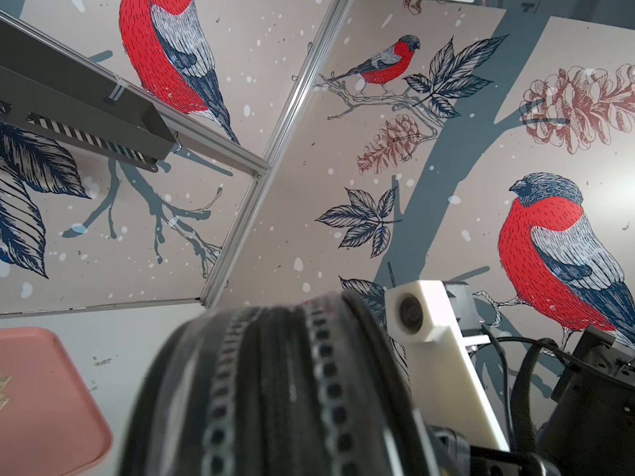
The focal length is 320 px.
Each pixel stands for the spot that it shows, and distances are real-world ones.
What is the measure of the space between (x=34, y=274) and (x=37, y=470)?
0.350 m

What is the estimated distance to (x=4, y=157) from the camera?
479mm

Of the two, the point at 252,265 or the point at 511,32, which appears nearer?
the point at 511,32

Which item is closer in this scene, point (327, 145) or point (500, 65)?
point (500, 65)

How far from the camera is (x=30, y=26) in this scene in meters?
0.416

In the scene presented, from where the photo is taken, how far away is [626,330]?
0.575 meters

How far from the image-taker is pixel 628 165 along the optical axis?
1.925 feet

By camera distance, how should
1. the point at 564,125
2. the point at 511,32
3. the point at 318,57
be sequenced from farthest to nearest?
1. the point at 318,57
2. the point at 511,32
3. the point at 564,125

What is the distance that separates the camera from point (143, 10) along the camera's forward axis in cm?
54.4

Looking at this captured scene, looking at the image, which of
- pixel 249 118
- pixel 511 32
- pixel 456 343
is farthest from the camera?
pixel 249 118

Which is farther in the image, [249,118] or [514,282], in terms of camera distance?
[249,118]

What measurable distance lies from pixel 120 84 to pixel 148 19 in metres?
0.138

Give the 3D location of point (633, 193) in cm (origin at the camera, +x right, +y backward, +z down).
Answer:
(56.3, -58.2, -7.6)

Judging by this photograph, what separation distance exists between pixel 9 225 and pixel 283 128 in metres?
0.637

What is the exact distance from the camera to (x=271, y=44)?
2.575 feet

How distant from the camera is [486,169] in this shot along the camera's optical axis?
685mm

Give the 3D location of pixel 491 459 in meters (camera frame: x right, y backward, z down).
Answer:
(0.077, -0.147, 0.092)

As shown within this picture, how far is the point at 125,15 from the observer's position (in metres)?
0.526

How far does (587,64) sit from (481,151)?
231 millimetres

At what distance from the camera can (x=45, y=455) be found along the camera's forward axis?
381 millimetres

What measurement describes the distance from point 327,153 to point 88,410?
700 millimetres

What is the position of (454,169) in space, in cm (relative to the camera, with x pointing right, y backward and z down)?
(30.2, -71.4, -14.5)

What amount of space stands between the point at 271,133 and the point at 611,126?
29.63 inches
